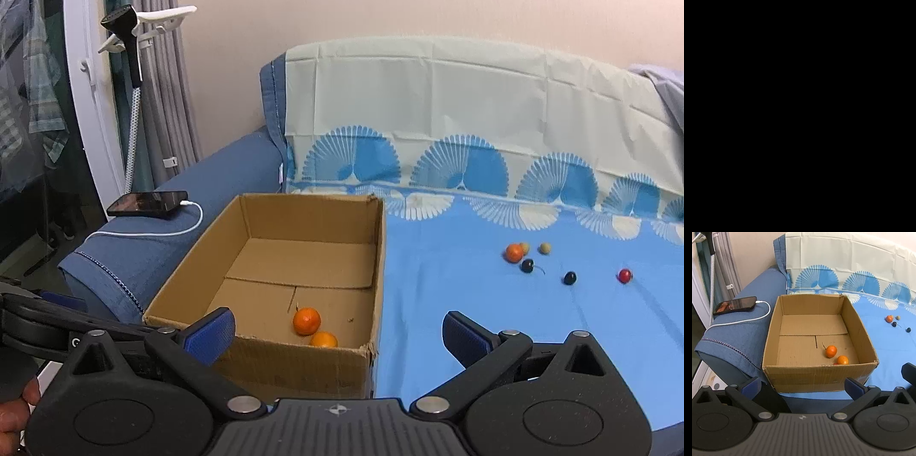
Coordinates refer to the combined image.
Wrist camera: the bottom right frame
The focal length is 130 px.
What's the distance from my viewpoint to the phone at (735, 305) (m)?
0.382
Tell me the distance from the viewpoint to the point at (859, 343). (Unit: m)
0.391
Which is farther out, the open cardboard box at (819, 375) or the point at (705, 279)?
point at (705, 279)
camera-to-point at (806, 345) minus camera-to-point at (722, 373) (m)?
0.127
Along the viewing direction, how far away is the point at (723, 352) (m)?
0.274
